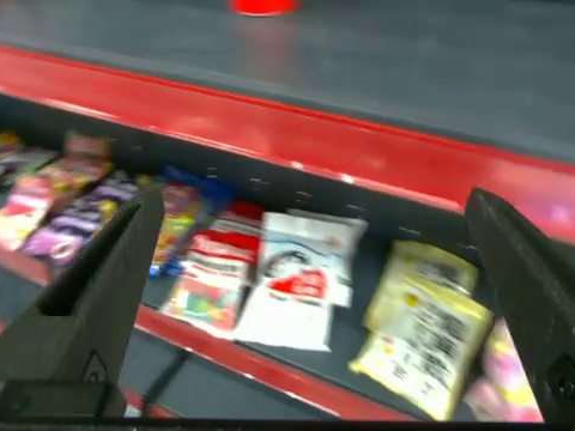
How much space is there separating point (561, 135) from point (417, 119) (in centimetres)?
8.3

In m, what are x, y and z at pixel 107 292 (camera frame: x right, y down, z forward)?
(-0.039, 0.017, 0.086)

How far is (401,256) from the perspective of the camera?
0.686m

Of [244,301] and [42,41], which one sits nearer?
[42,41]

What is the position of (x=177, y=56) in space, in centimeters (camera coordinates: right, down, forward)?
(-8.8, -12.8, 31.7)

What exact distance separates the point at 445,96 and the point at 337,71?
8.1 centimetres

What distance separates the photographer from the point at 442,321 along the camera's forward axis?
58.8 cm

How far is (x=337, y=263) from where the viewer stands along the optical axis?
2.089 ft

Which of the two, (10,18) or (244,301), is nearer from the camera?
(10,18)

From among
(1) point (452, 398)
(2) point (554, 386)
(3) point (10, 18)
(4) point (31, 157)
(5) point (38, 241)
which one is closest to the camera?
(2) point (554, 386)

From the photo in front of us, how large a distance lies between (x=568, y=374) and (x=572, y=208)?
0.183 meters

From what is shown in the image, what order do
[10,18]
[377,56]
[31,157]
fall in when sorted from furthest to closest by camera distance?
[31,157] → [10,18] → [377,56]

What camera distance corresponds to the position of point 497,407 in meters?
0.478

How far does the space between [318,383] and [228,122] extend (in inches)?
16.64

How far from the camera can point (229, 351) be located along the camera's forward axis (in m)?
0.591

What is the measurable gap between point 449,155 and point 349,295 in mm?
436

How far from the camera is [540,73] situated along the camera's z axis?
300 millimetres

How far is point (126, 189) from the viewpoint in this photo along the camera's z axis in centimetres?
80.9

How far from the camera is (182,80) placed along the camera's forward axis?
11.35 inches

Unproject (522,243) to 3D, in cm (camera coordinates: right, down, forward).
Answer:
(5.9, 0.7, 9.8)

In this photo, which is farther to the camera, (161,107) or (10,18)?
(10,18)

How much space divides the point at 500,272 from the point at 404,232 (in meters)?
0.624

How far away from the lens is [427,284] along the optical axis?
2.070 ft
